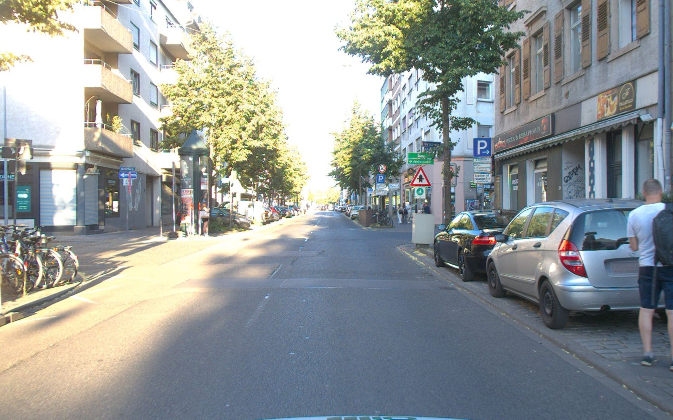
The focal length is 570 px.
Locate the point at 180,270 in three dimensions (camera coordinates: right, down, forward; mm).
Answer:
(-3946, 1493, 13805)

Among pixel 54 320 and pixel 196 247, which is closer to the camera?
pixel 54 320

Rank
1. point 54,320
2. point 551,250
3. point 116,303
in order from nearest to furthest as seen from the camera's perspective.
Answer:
point 551,250 < point 54,320 < point 116,303

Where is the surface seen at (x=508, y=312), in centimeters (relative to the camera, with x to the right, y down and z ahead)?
(253, 154, 861)

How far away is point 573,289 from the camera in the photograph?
6.82 m

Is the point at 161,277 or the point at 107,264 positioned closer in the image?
the point at 161,277

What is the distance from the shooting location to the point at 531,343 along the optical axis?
6.63 metres

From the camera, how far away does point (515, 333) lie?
723 cm

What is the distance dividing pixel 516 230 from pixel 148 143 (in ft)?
108

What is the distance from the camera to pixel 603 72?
49.3 feet

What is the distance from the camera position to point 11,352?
6210mm

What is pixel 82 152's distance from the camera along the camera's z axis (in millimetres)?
27851

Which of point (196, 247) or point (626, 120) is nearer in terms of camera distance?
point (626, 120)

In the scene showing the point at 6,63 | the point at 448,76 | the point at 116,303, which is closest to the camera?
the point at 116,303

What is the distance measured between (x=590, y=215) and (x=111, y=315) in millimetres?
6707

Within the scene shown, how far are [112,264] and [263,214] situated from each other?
29.9 metres

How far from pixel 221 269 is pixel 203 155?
17.4 metres

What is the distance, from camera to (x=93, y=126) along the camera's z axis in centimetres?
3103

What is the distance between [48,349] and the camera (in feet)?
20.8

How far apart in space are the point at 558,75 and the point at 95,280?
14.4 metres

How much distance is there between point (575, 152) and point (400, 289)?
30.8 ft

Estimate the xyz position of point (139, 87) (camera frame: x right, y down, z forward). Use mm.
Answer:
(-12979, -7279, 36240)

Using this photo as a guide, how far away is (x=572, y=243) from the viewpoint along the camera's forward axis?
6.85 metres
